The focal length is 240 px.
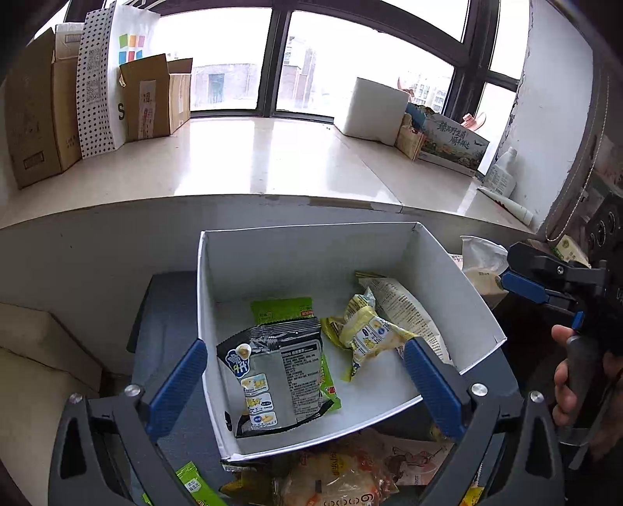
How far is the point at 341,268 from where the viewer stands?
323mm

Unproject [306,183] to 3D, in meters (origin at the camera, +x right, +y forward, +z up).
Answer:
(-0.002, 0.317, 0.120)

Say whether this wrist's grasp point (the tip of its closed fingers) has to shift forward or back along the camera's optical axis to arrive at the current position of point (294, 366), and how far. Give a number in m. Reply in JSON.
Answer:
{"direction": "forward", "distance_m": 0.073}

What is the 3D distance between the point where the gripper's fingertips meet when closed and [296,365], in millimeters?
90

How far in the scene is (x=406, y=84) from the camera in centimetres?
56.4

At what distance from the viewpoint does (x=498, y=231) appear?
0.406 metres

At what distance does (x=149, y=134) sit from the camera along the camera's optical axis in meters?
0.408

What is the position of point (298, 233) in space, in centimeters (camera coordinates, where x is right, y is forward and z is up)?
(-1.0, 26.4, 4.1)

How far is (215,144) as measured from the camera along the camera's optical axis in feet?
1.293

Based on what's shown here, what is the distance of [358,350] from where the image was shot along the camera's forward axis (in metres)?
0.256

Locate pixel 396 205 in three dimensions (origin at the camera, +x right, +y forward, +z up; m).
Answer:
(0.130, 0.323, 0.094)

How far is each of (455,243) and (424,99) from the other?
2.309ft

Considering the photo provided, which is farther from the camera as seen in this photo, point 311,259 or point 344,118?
point 344,118

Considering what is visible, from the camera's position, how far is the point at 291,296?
1.078ft

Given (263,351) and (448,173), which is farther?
(448,173)

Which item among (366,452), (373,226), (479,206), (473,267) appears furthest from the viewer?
(479,206)

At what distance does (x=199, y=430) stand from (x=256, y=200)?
0.892 ft

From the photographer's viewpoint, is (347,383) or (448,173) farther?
(448,173)

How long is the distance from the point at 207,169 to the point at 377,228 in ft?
0.839

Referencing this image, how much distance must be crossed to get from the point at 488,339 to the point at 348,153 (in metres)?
0.428

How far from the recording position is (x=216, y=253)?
0.248 metres

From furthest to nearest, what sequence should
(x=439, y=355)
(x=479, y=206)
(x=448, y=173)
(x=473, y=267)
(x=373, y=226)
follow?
(x=448, y=173)
(x=479, y=206)
(x=473, y=267)
(x=373, y=226)
(x=439, y=355)

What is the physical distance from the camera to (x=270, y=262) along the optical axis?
280 mm

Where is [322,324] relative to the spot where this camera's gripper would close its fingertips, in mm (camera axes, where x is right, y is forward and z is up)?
(20, 171, -35)

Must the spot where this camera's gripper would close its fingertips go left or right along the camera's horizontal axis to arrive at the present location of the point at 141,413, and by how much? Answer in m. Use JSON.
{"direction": "left", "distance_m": 0.055}

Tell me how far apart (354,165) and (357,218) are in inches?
5.99

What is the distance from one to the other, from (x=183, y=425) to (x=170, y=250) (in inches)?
9.05
